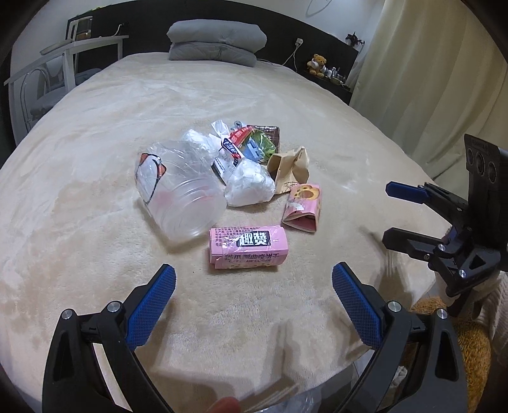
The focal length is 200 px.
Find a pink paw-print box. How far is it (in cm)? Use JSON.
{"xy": [303, 206], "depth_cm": 20.3}
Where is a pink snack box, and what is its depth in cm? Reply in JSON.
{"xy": [248, 248], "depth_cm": 15.3}
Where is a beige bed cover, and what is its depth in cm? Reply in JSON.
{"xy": [95, 143], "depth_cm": 22.3}
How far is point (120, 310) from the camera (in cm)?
6.0
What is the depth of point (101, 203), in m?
0.159
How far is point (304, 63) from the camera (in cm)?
155.0
